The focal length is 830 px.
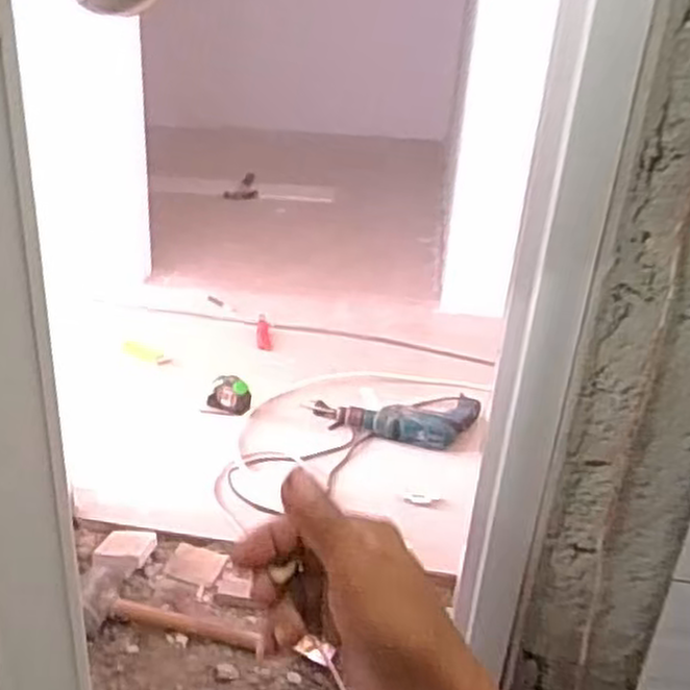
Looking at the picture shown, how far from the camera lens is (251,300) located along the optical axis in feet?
7.399

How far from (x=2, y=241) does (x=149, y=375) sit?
1.694m

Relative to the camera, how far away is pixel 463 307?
227.9cm

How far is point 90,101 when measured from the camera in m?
2.089

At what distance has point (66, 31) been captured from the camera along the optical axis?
1.977 m

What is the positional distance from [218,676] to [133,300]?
124.4 centimetres

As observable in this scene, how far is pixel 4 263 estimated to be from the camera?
9.03 inches

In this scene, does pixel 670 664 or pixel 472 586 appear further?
pixel 670 664

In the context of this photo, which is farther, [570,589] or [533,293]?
[570,589]

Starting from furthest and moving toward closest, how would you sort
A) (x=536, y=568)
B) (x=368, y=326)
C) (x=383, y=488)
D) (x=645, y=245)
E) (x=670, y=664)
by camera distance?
(x=368, y=326), (x=383, y=488), (x=670, y=664), (x=536, y=568), (x=645, y=245)

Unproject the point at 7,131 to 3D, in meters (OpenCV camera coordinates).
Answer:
(-0.091, -0.057, 0.215)

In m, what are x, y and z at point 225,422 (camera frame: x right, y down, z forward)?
(-0.255, 0.166, 1.714)

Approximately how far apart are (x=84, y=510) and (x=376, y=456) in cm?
54.4

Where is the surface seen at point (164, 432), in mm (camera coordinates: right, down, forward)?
(-376, 181, 1662)

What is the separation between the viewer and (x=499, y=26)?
2102 mm

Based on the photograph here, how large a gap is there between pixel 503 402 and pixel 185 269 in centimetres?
173.0

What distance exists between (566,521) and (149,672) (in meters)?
0.701

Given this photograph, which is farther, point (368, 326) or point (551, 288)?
point (368, 326)

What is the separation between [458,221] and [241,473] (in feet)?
3.653

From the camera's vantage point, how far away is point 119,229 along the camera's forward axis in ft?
7.409

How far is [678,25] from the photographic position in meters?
0.586

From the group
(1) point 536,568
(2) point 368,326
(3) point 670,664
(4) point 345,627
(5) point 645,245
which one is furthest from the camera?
(2) point 368,326

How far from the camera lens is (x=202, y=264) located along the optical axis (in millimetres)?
2422
